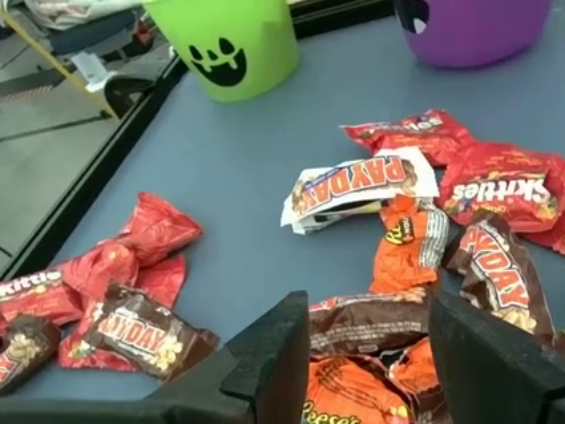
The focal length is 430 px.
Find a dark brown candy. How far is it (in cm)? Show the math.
Position in the image: (136, 330)
Edges: (138, 365), (167, 309)
Span in the image = sqrt((167 - 138)**2 + (365 - 309)**2) = 63 px
True span ~ 3.4 cm
Depth = focal length * true span / span in the image = 430 * 3.4 / 63 = 23.2 cm
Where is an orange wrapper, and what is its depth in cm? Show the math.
Position in the image: (411, 247)
Edges: (380, 243), (443, 252)
Span in the image = sqrt((443 - 380)**2 + (252 - 243)**2) = 64 px
True span ~ 3.4 cm
Depth = focal length * true span / span in the image = 430 * 3.4 / 64 = 22.8 cm
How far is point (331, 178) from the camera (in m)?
0.26
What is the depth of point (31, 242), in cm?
35.6
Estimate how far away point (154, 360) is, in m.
0.23
